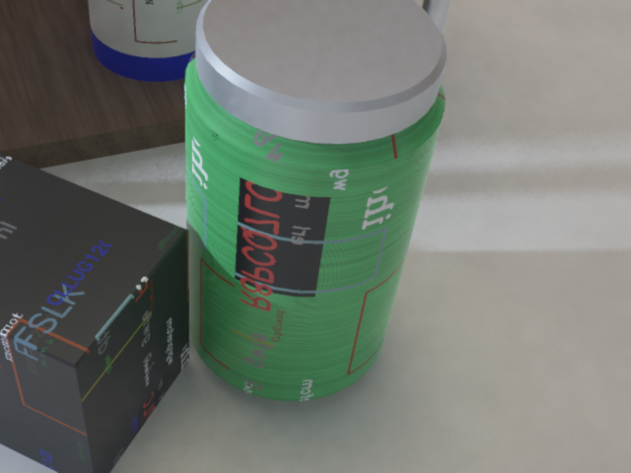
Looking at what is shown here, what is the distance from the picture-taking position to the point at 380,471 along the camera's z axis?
0.32m

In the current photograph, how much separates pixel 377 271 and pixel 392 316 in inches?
3.42

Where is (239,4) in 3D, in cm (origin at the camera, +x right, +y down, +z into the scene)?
(-2.3, -7.1, 26.3)

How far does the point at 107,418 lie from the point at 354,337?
0.09 meters

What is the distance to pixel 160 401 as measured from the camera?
13.00 inches

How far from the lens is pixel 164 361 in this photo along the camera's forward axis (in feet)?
1.04

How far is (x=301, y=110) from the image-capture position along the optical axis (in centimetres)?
23.3

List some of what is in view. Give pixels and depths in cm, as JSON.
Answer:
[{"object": "jar", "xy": [305, 183], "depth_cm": 24.8}]

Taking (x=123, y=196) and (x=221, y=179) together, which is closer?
(x=221, y=179)

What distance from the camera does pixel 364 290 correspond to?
292 millimetres

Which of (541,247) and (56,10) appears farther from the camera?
(56,10)

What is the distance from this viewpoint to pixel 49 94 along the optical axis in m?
0.43

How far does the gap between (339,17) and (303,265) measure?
78 mm

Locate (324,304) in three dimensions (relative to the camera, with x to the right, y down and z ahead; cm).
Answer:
(0.3, 2.3, 28.9)

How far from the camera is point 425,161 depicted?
267 mm

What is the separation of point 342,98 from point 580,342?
193 millimetres

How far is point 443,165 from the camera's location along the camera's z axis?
445mm

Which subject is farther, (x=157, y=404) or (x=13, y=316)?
(x=157, y=404)
